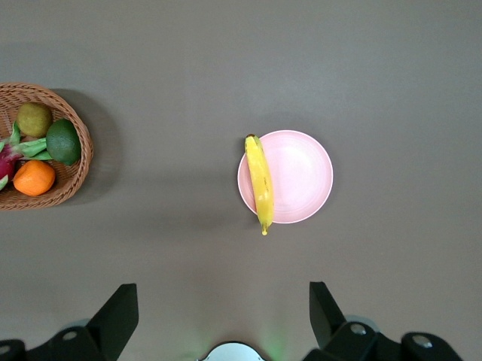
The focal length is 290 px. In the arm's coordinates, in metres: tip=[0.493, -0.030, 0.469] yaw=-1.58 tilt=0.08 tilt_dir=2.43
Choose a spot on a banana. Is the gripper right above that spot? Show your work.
Banana: pixel (260, 173)
Going straight down, the gripper lands at: (246, 172)
Gap right in the image ≈ 0.027 m
Gap up in the image ≈ 0.003 m
Image right, in the arm's axes = (cos(yaw), sin(yaw)) = (cos(-1.58), sin(-1.58)) = (-0.009, -1.000)
Image up, in the arm's axes = (-sin(yaw), cos(yaw)) = (1.000, -0.009)
Move = gap right * image right + gap up * image up = 0.027 * (-0.009, -1.000) + 0.003 * (1.000, -0.009) = (0.003, -0.027) m
Target = tip + move = (0.493, -0.030) + (0.003, -0.027) = (0.496, -0.057) m
Distance to move = sqrt(0.003^2 + (-0.027)^2) = 0.027 m
Lined up (within 0.02 m)? 0.027 >= 0.02, so no
